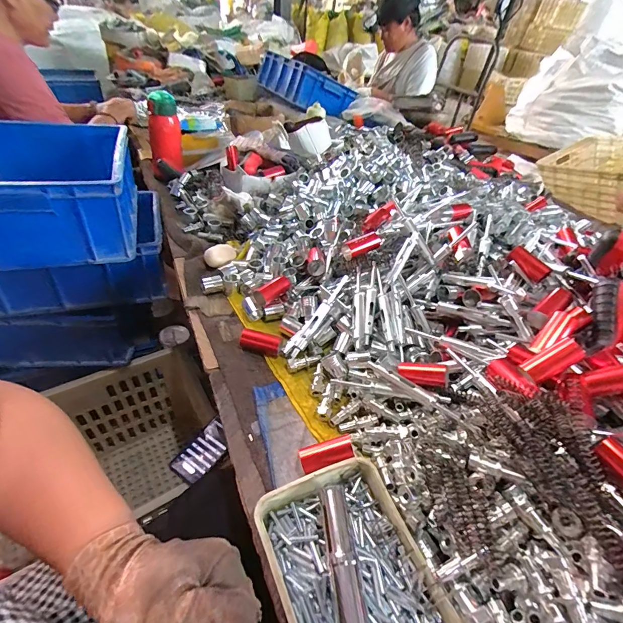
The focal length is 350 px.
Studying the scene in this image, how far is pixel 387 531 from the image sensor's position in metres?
0.35

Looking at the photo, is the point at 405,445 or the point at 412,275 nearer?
the point at 405,445

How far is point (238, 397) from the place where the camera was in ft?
1.59

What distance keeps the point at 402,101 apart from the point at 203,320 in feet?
3.90

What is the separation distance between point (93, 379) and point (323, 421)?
62.1cm

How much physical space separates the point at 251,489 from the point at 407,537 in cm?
17.1

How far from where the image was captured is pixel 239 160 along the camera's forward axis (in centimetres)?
87.4

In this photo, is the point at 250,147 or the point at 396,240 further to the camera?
the point at 250,147

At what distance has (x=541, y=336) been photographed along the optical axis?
44.0cm

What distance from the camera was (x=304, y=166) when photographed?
0.89m

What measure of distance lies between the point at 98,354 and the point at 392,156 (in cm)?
84.6

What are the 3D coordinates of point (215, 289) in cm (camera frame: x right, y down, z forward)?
(-17.3, -3.9, 63.7)

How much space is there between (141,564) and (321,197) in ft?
2.25

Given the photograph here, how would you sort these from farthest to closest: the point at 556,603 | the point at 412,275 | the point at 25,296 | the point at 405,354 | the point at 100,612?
the point at 25,296 → the point at 412,275 → the point at 405,354 → the point at 556,603 → the point at 100,612

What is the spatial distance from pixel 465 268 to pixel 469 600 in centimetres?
45.3

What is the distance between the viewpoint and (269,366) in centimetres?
52.9

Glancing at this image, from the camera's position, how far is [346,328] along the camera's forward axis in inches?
22.15

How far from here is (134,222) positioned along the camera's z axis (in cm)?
79.7

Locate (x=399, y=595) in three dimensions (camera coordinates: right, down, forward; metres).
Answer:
(0.079, 0.254, 0.316)

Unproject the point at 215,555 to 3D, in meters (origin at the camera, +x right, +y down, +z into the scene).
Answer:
(-0.067, 0.169, 0.245)

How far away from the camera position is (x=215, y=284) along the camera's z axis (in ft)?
2.09

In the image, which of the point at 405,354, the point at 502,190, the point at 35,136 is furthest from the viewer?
the point at 502,190

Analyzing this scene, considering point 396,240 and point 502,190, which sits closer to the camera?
point 396,240
